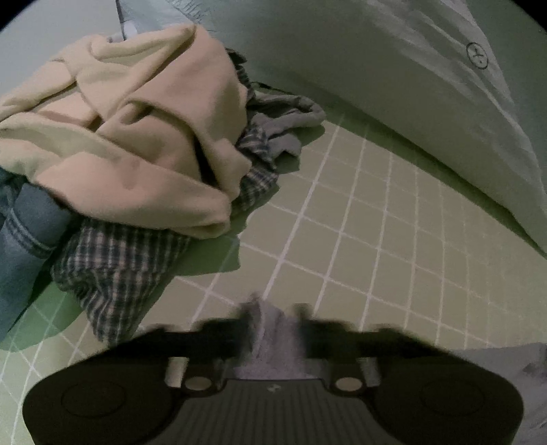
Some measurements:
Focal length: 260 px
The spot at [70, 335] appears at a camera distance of 6 inches.
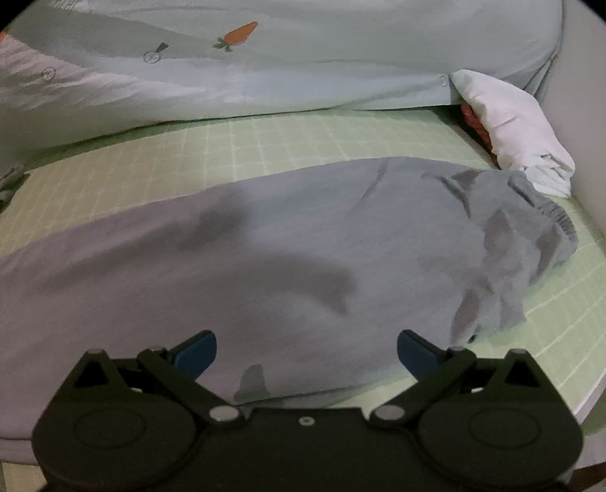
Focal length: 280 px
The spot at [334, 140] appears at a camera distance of 16 inches.
